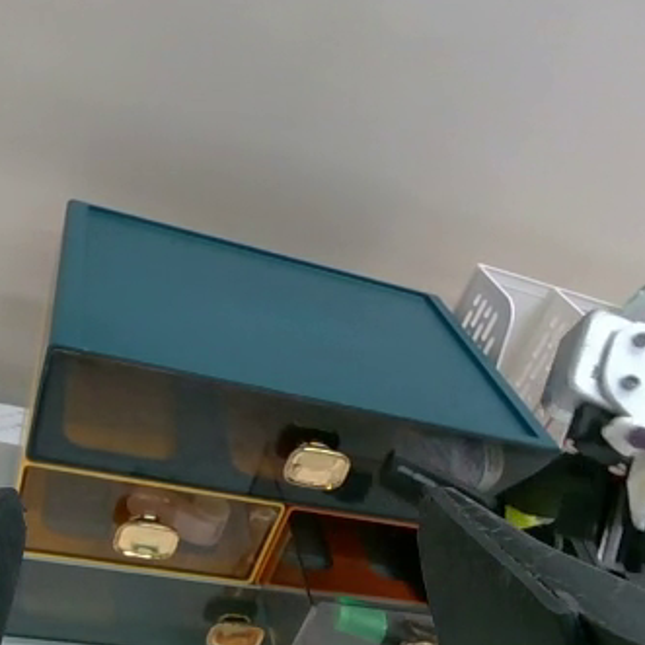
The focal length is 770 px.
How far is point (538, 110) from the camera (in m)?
0.678
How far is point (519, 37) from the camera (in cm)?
63.9
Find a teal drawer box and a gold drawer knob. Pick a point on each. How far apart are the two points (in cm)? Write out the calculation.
Teal drawer box: at (215, 365), depth ≈ 43.6 cm
Gold drawer knob: at (147, 540), depth ≈ 46.4 cm
Offset in the image plane ≈ 11.3 cm
Depth offset = 46.4 − 43.6 = 2.8 cm
Total distance = √(offset in the image plane² + depth offset²) = √(11.3² + 2.8²) = 11.6 cm
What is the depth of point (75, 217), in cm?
55.4
